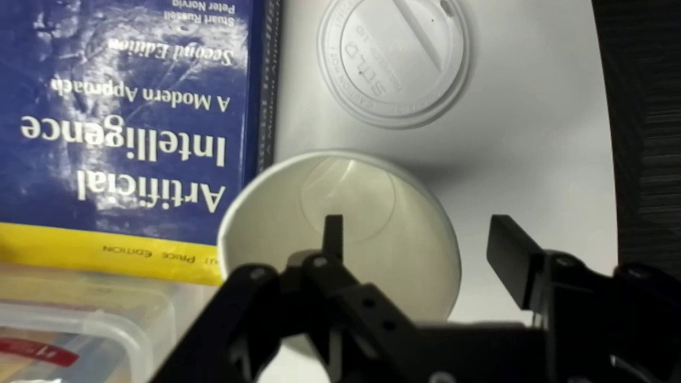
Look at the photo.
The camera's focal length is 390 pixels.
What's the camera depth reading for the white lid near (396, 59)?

22.3 cm

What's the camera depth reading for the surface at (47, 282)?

19.5 cm

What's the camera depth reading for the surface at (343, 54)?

22.2 cm

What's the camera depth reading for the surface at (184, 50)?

18.8 cm

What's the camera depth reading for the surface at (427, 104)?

23.0 cm

